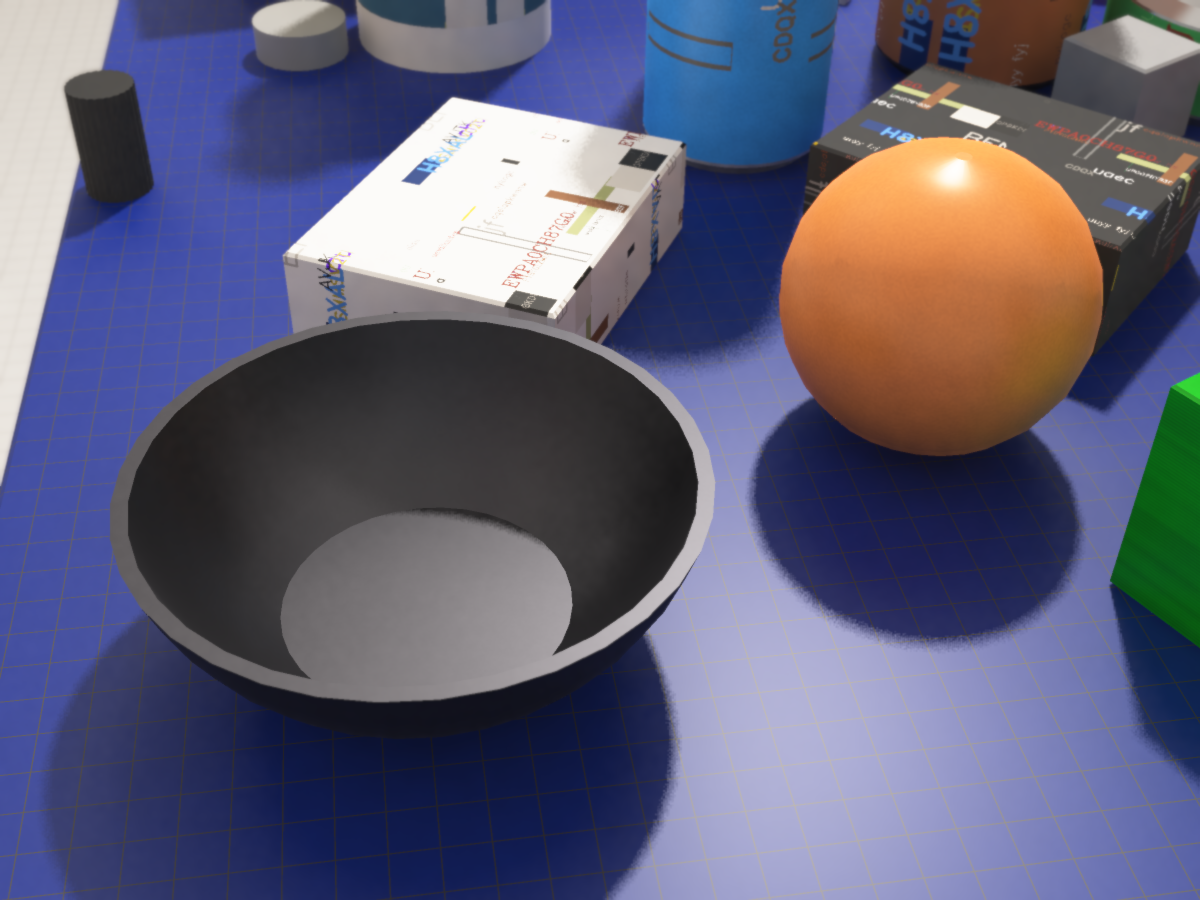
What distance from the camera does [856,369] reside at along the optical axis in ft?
0.973

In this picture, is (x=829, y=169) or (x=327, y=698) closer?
(x=327, y=698)

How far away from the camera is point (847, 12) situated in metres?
0.520

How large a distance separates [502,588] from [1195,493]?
13.0cm

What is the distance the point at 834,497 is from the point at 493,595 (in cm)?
7.9

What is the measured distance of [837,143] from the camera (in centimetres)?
37.7

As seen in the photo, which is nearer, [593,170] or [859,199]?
[859,199]

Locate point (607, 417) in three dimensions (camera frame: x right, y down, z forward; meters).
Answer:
(0.001, -0.006, 0.296)

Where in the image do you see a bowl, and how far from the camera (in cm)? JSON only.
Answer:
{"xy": [413, 519], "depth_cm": 30.4}

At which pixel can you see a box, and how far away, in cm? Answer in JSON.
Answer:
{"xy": [496, 224], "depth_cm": 35.2}

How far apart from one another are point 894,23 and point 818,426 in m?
0.193

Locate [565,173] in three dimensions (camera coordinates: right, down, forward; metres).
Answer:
(-0.009, -0.069, 0.372)

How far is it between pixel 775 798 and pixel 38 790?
0.413 ft

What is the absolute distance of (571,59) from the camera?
487mm

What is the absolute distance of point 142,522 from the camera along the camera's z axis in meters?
0.263

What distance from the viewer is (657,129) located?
0.429 meters

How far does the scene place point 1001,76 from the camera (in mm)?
462

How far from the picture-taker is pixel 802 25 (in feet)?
1.314

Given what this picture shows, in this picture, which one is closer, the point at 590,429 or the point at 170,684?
the point at 170,684
